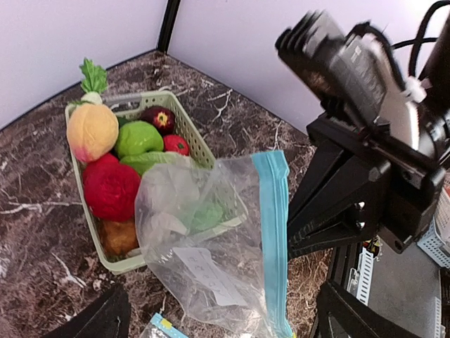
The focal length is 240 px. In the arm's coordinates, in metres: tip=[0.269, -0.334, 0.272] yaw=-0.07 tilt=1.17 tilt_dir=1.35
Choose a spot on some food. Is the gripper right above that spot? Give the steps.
Food: pixel (139, 137)
Going straight down, the gripper lands at: (164, 327)
Error right in the picture ≈ -0.076 m
Error up in the picture ≈ 0.237 m
Picture right, in the arm's axes = (cos(yaw), sin(yaw)) = (cos(-0.07), sin(-0.07)) = (0.998, -0.070)
Picture up, in the arm's axes = (-sin(yaw), cos(yaw)) = (0.070, 0.998)
Move = error right × picture right + error up × picture up = -0.076 × (0.998, -0.070) + 0.237 × (0.070, 0.998) = (-0.059, 0.242) m
New position = tip + move = (0.269, -0.334) + (-0.059, 0.242) = (0.210, -0.092) m
Distance to move = √((-0.059)² + 0.242²) = 0.249 m
Lined up (within 0.02 m)? 0.249 ≥ 0.02, so no
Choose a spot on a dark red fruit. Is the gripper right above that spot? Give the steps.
Dark red fruit: pixel (159, 116)
Going straight down, the gripper lands at: (164, 327)
Error right in the picture ≈ -0.056 m
Error up in the picture ≈ 0.314 m
Picture right, in the arm's axes = (cos(yaw), sin(yaw)) = (cos(-0.07), sin(-0.07)) = (0.998, -0.070)
Picture up, in the arm's axes = (-sin(yaw), cos(yaw)) = (0.070, 0.998)
Move = error right × picture right + error up × picture up = -0.056 × (0.998, -0.070) + 0.314 × (0.070, 0.998) = (-0.034, 0.317) m
New position = tip + move = (0.269, -0.334) + (-0.034, 0.317) = (0.235, -0.017) m
Distance to move = √((-0.034)² + 0.317²) = 0.319 m
Lined up (within 0.02 m)? 0.319 ≥ 0.02, so no
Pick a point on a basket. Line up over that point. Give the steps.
Basket: pixel (127, 105)
Going straight down, the gripper lands at: (164, 327)
Error right in the picture ≈ -0.124 m
Error up in the picture ≈ 0.348 m
Picture right, in the arm's axes = (cos(yaw), sin(yaw)) = (cos(-0.07), sin(-0.07)) = (0.998, -0.070)
Picture up, in the arm's axes = (-sin(yaw), cos(yaw)) = (0.070, 0.998)
Move = error right × picture right + error up × picture up = -0.124 × (0.998, -0.070) + 0.348 × (0.070, 0.998) = (-0.099, 0.356) m
New position = tip + move = (0.269, -0.334) + (-0.099, 0.356) = (0.170, 0.022) m
Distance to move = √((-0.099)² + 0.356²) = 0.370 m
Lined up before moving (within 0.02 m)? 0.370 ≥ 0.02, so no
